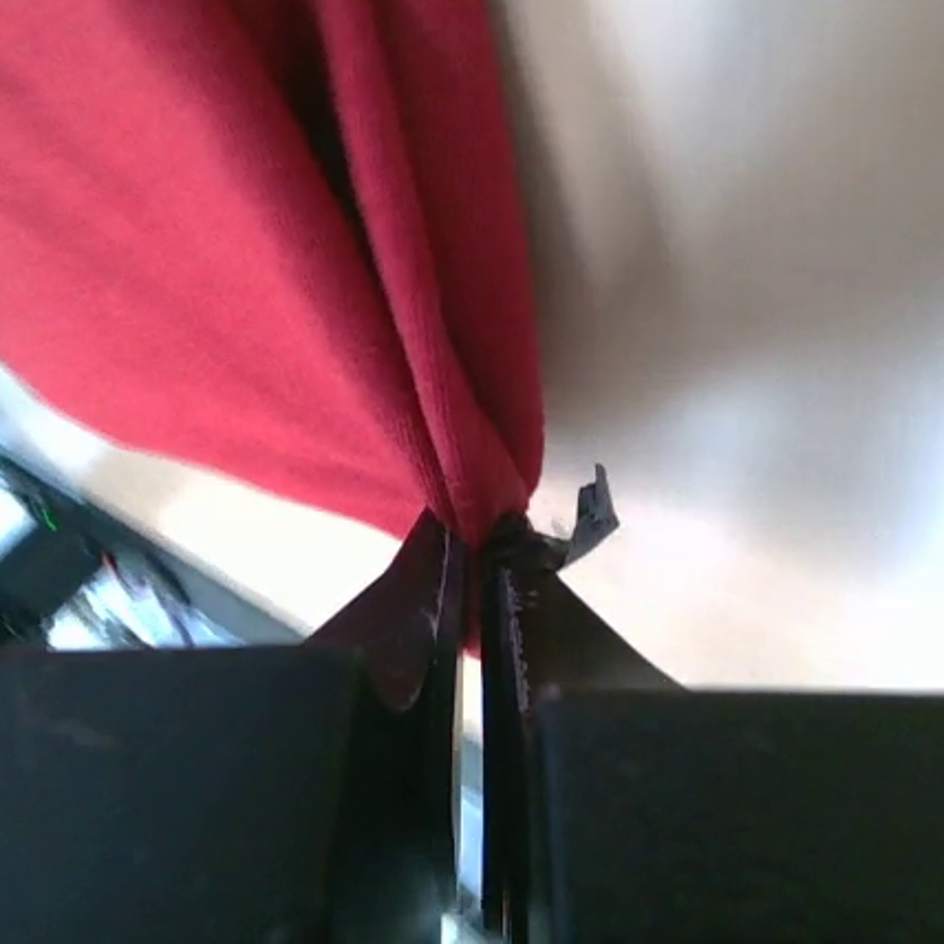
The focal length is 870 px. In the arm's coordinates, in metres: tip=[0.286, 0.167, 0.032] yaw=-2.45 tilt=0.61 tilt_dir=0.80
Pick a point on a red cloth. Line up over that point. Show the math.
Red cloth: pixel (177, 133)
Going straight down, the gripper lands at: (543, 435)
Gap right in the image: about -0.057 m
Gap up in the image: about 0.051 m
Image right, in the arm's axes = (cos(yaw), sin(yaw)) = (cos(-2.45), sin(-2.45)) = (-0.770, -0.638)
Image up, in the arm's axes = (-sin(yaw), cos(yaw)) = (0.638, -0.770)
Move = gap right * image right + gap up * image up = -0.057 * (-0.770, -0.638) + 0.051 * (0.638, -0.770) = (0.076, -0.003) m
Goal = tip + move = (0.286, 0.167) + (0.076, -0.003) = (0.362, 0.164) m
Length of the move = sqrt(0.076^2 + (-0.003)^2) = 0.076 m
Lined up to begin with (within 0.02 m)? 0.076 >= 0.02, so no
